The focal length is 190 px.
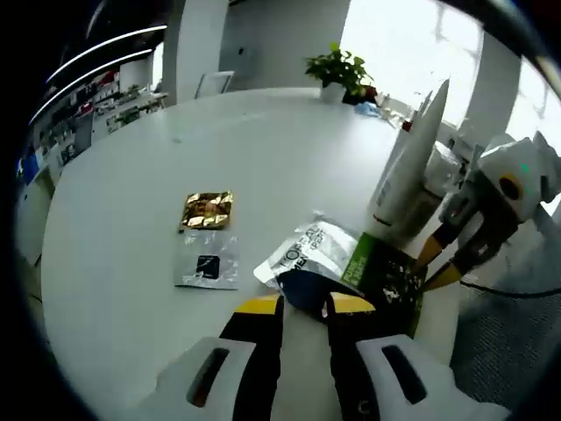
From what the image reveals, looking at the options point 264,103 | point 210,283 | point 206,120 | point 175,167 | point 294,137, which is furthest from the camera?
point 264,103

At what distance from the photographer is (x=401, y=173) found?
14.1cm

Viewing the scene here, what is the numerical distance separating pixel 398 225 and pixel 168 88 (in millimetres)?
2872

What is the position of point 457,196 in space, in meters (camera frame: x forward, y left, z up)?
(0.134, -0.157, 0.020)

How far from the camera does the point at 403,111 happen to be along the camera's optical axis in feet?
5.42

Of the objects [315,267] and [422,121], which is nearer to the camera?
[422,121]

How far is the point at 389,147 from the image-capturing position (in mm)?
461

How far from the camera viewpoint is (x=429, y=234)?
221 millimetres

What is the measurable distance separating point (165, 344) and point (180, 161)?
0.936 feet

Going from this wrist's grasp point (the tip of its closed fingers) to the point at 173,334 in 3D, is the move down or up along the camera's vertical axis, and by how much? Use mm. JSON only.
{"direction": "down", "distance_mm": 44}

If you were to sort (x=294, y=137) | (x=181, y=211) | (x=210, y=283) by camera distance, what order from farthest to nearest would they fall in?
(x=294, y=137) > (x=181, y=211) > (x=210, y=283)

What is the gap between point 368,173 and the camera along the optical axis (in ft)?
1.03

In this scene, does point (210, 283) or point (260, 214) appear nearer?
point (210, 283)

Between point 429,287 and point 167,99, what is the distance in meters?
2.98

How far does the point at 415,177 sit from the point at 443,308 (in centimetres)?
14.7

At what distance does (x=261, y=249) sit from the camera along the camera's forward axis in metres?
0.17

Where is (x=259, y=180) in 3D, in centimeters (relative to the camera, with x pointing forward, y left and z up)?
(25.3, 5.5, 5.0)

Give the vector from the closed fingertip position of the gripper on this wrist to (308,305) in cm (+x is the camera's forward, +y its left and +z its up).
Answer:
(1.2, -1.1, -2.1)

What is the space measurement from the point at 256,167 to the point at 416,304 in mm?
278

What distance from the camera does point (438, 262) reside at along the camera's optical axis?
0.19 metres

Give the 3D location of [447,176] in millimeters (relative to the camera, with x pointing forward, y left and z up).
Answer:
(126, -135, 36)

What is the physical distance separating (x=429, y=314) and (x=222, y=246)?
0.22m

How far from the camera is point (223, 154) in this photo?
11.64 inches

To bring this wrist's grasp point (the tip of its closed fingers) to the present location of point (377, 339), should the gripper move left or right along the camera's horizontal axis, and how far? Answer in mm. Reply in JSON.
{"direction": "right", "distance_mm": 36}

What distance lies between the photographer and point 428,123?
10.0 cm

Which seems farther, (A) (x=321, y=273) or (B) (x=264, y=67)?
(B) (x=264, y=67)

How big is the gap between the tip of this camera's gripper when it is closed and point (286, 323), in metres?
0.03
